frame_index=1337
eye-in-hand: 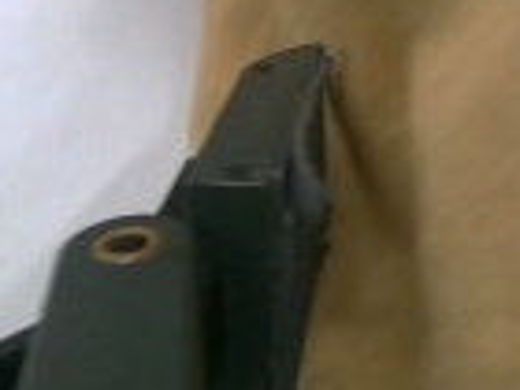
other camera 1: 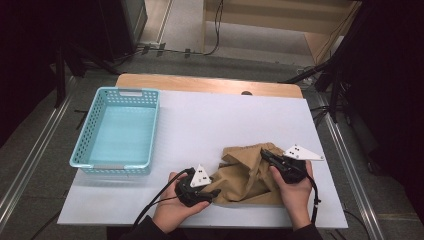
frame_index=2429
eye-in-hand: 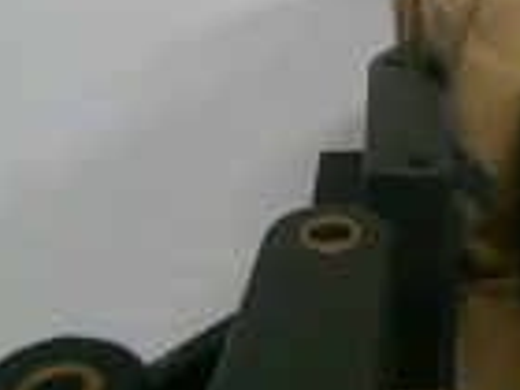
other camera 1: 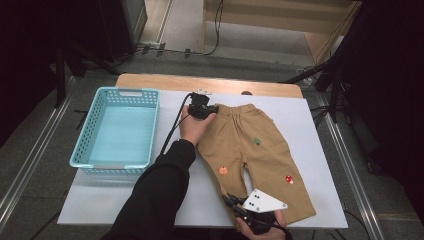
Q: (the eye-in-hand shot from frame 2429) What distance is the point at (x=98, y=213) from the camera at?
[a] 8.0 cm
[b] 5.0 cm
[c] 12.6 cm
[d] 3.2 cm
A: [c]
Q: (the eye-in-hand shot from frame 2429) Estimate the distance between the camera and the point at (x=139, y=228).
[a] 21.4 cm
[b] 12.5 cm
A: [b]
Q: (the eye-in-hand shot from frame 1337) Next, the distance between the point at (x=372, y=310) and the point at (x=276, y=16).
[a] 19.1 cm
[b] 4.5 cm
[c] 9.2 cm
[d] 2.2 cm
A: [b]
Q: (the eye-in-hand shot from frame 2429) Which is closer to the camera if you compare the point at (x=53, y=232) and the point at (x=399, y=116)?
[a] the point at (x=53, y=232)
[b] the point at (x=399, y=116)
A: [b]
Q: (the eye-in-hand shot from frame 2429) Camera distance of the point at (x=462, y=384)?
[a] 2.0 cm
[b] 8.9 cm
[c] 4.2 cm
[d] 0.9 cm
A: [b]
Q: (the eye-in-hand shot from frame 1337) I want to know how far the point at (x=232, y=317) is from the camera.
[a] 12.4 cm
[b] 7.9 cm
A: [b]
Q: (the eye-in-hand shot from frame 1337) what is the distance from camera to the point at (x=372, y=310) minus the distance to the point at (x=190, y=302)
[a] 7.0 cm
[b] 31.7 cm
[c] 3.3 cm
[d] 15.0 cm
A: [c]
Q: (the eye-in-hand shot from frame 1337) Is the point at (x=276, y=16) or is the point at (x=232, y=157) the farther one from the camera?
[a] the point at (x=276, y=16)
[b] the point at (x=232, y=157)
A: [a]
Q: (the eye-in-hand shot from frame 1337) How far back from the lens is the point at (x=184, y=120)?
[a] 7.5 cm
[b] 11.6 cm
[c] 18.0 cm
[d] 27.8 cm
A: [b]
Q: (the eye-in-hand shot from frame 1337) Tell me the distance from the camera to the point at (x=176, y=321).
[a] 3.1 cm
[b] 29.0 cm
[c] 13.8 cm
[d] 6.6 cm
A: [d]
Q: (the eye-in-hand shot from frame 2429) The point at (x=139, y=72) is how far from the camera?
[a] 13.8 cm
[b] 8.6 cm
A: [a]
